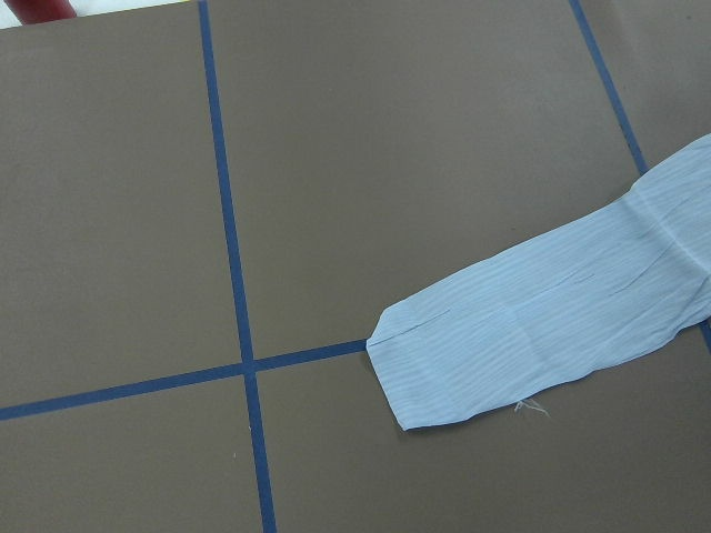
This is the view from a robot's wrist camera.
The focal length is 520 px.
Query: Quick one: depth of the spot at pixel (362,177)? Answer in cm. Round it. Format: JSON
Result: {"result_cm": 50}
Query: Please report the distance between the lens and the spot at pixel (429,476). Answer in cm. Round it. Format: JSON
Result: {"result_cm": 41}
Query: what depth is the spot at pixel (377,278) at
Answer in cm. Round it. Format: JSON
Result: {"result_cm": 46}
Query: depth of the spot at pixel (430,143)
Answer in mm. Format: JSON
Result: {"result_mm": 507}
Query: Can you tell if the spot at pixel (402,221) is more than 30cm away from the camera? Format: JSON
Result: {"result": true}
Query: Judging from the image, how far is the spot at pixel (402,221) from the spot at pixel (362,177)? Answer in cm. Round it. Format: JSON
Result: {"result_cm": 6}
